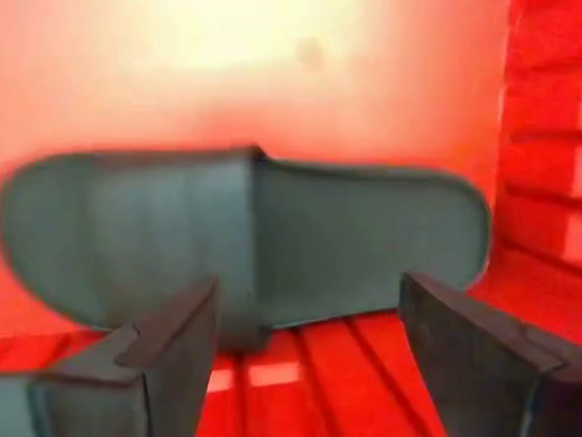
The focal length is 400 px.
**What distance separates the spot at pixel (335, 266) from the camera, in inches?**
The camera is 8.0 inches from the spot at pixel (335, 266).

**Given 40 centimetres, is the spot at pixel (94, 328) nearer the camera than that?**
Yes.

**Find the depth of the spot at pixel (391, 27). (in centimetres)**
About 20.9 centimetres.

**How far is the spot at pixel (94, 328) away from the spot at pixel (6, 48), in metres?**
Estimated: 0.145 metres.

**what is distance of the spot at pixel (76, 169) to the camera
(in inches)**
That's 6.9 inches.

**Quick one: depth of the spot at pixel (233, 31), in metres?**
Roughly 0.199 metres from the viewpoint.

